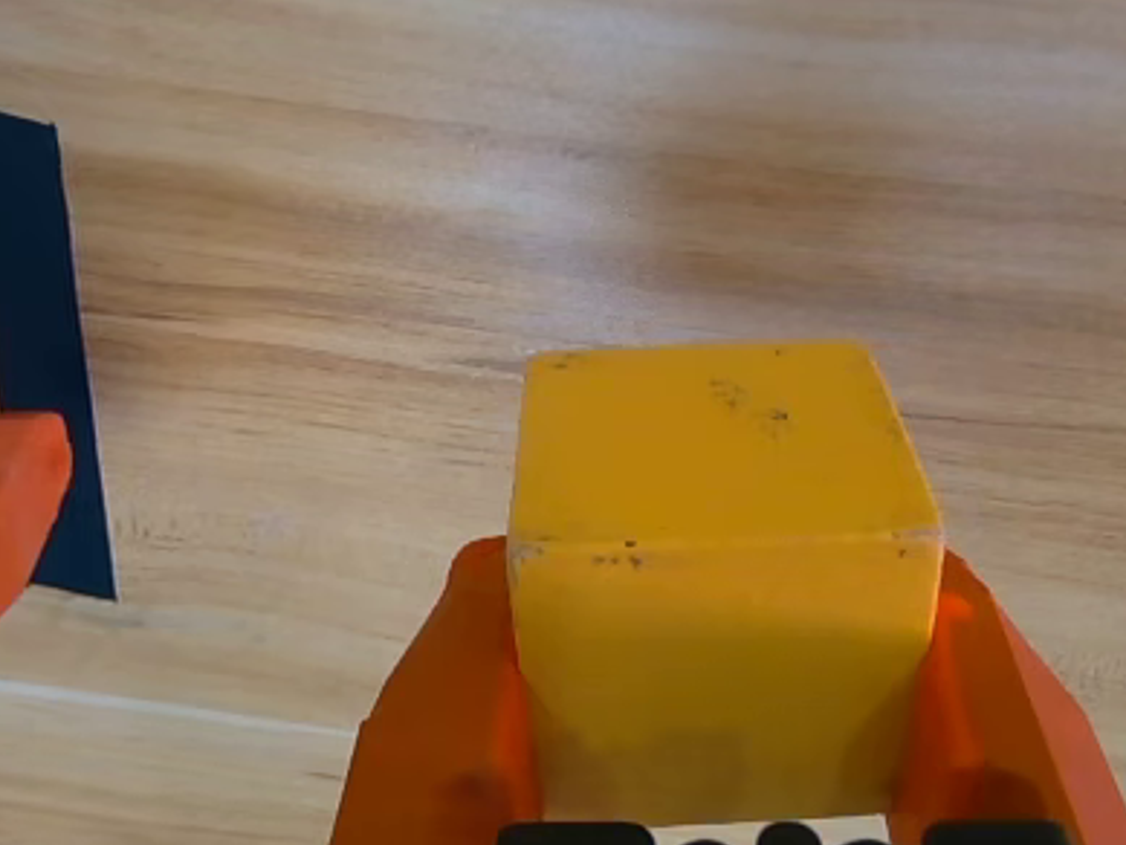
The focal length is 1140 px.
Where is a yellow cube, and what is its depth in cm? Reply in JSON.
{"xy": [727, 533], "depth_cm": 11.1}
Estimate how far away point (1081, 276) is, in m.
0.20
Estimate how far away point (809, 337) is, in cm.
20.7
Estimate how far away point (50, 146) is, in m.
0.20
